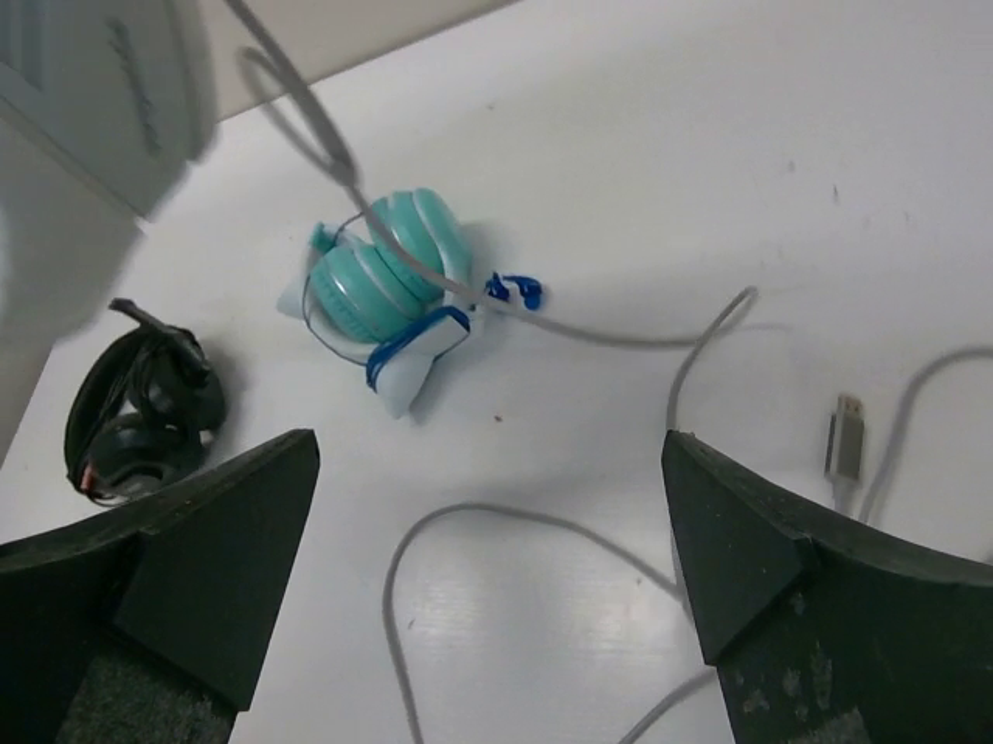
[request] Does the headphones at 121,456 lie closer than 13 inches to the tips of the claw? Return a boolean.
[reply] False
